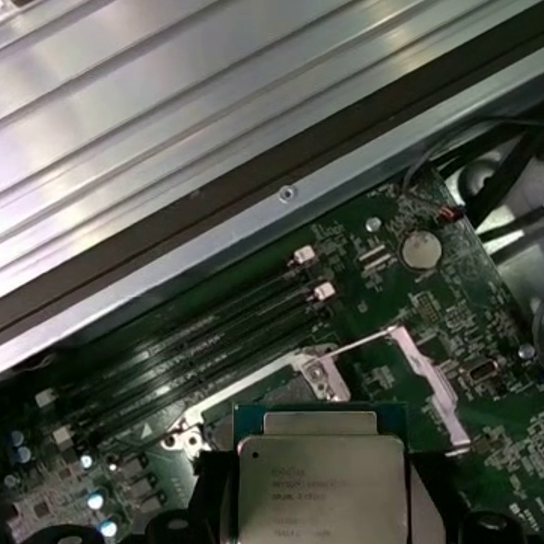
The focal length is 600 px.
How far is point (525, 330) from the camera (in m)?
0.30
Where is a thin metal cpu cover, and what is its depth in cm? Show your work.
Location: (323, 499)
Opposite edges: (238, 504), (406, 504)
Apparent size = 406 - 238 = 168 px
Actual size ~ 4.0 cm
Depth = focal length * actual size / apparent size = 600 * 4.0 / 168 = 14.3 cm
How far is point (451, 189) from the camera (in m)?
0.33
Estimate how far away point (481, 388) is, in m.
0.30
